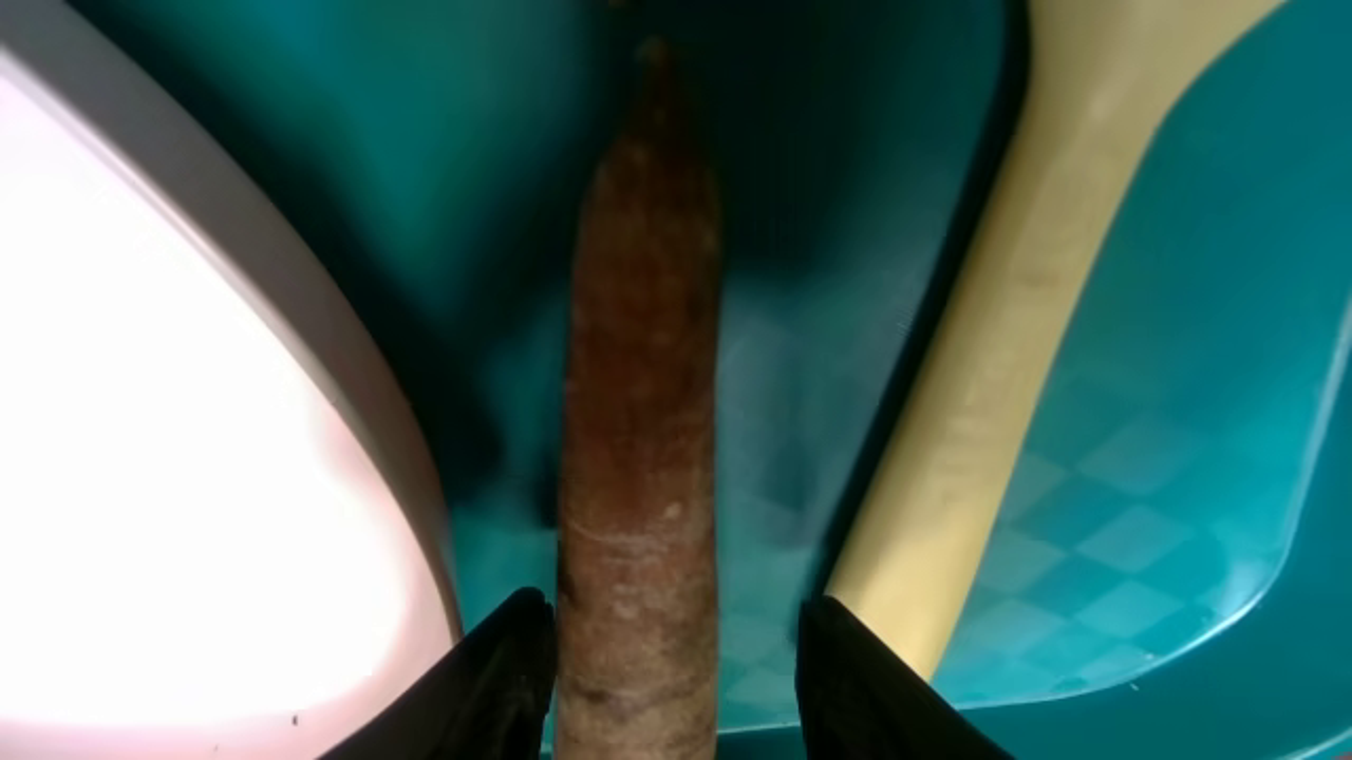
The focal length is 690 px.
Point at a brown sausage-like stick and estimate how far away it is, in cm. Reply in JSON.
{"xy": [632, 423], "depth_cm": 7.1}
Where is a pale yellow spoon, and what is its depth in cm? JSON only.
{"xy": [993, 362], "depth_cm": 7.8}
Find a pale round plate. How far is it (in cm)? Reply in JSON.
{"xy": [191, 423], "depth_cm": 9.1}
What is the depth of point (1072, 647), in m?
0.117
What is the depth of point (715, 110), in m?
0.067
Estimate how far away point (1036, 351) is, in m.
0.077
